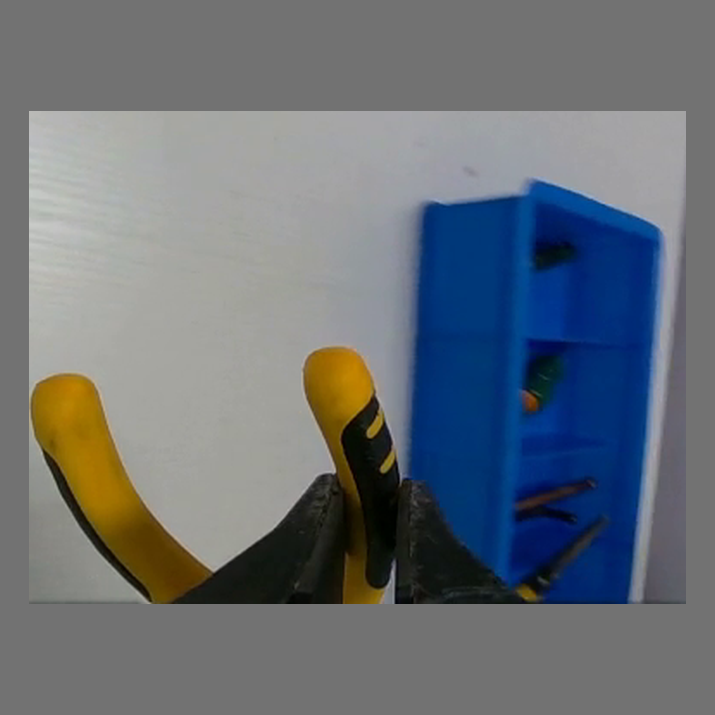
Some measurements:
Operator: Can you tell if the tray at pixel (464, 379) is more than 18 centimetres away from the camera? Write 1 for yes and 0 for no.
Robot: 1
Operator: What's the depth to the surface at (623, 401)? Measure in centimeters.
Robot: 53.4
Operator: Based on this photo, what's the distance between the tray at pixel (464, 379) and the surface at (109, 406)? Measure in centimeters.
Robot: 21.0
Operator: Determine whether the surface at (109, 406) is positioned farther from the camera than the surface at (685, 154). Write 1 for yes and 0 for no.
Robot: 0
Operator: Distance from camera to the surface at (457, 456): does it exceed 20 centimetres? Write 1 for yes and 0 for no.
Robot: 1
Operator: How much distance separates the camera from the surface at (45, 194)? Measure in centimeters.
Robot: 29.7
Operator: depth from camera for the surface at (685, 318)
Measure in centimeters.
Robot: 79.9
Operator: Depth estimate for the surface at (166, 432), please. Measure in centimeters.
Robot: 33.9
